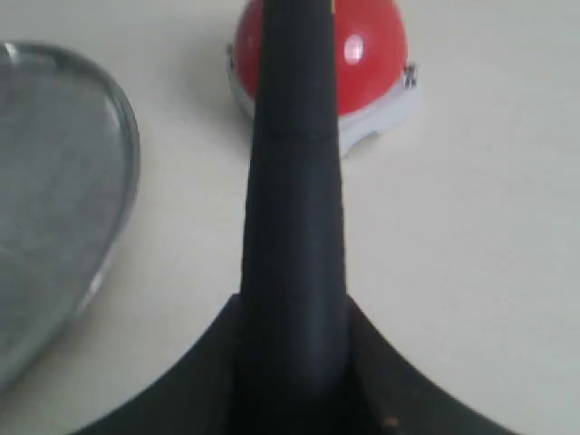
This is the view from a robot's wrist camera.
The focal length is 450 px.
**Give me the direct distance from the surface at (x=159, y=251) to the surface at (x=428, y=374). Answer in a sentence.**
The distance is about 5.8 inches.

**Check whether the camera can see a red dome. Answer yes or no.**
Yes

**From this vantage point, how far off is the surface at (x=243, y=380)? Tell me briefly.**
3.0 inches.

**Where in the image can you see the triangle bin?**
I can't see the triangle bin here.

